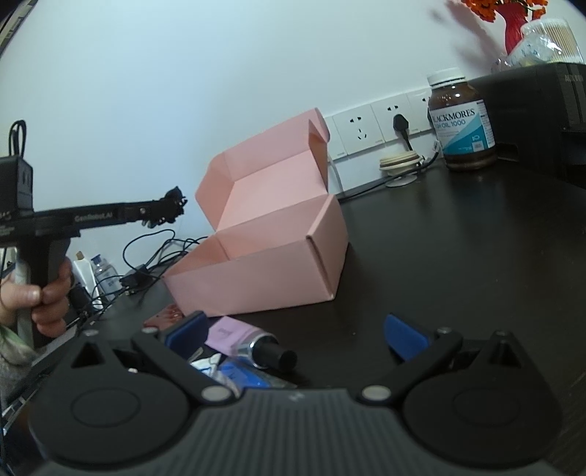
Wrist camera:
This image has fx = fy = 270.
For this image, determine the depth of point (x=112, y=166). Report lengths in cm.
58.3
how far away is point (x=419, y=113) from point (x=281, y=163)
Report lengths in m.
0.340
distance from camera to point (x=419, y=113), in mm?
478
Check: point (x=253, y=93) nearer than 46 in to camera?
Yes
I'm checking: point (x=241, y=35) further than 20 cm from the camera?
Yes
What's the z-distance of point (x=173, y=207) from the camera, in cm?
26.0
